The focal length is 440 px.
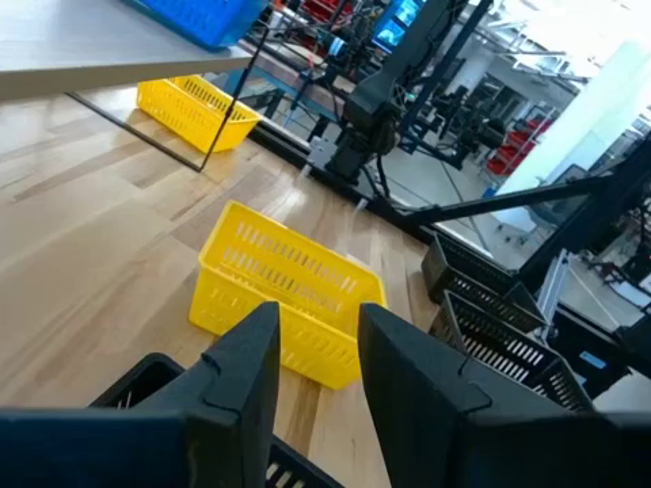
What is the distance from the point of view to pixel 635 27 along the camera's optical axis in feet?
10.146

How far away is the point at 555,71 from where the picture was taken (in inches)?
126.89

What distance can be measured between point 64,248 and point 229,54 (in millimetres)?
227

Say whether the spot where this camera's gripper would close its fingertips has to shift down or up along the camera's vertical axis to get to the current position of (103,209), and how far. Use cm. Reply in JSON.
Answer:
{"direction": "up", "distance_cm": 5.0}

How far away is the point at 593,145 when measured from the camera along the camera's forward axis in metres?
3.233

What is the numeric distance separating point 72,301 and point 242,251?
15.2 centimetres

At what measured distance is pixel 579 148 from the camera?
3.253 metres

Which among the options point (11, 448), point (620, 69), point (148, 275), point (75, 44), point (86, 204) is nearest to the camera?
point (11, 448)

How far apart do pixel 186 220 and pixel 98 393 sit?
8.72 inches

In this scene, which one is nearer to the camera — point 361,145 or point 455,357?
point 455,357

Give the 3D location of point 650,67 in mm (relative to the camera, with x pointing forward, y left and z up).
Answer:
(3075, -2124, 1164)

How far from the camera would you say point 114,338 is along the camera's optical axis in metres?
0.267

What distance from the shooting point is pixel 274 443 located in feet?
0.667

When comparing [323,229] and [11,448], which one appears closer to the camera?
[11,448]

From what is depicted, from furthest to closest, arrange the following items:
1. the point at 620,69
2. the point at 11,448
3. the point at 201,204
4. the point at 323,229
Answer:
the point at 620,69, the point at 323,229, the point at 201,204, the point at 11,448

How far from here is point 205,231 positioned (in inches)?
16.82

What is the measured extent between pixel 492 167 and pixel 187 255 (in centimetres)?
336.6

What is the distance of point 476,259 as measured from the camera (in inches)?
28.48

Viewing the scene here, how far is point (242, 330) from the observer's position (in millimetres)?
86

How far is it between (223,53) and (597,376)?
84.7cm

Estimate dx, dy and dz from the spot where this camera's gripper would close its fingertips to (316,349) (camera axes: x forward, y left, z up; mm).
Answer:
(204, 7, -55)

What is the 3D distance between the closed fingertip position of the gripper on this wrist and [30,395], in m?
0.190

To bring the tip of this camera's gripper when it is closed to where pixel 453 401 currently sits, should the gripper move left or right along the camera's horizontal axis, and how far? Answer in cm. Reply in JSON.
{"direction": "right", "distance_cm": 1.8}

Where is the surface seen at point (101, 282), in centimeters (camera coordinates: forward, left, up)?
(29.7, 15.9, -2.7)

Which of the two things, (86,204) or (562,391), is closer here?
(86,204)

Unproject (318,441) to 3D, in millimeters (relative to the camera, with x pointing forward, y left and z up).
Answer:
(292, 6, -132)

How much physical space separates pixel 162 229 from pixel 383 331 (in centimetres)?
34.2
